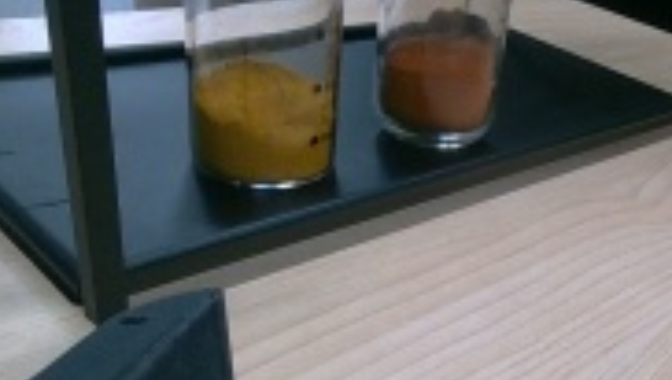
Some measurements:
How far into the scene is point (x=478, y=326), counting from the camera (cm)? Point (x=478, y=326) is at a depth of 33.6cm.
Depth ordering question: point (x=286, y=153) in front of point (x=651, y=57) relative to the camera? Yes.
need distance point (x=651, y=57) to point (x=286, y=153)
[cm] A string stretched from point (x=651, y=57) to point (x=286, y=153) would measure 48.7cm.
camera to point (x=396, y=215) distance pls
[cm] Relative to the camera, point (x=396, y=215) sits at a depth of 42.1cm.
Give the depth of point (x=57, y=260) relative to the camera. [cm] The range from the camera to point (x=57, y=260) is 34.1cm.
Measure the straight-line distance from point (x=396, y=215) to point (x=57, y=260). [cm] The straight-line distance between point (x=396, y=215) and point (x=57, y=260) is 16.0cm.
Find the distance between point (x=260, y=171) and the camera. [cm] The camera is separated from point (x=260, y=171) by 40.2cm.
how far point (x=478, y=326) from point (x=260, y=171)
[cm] From point (x=478, y=326) to point (x=260, y=171) it is 13.3cm.
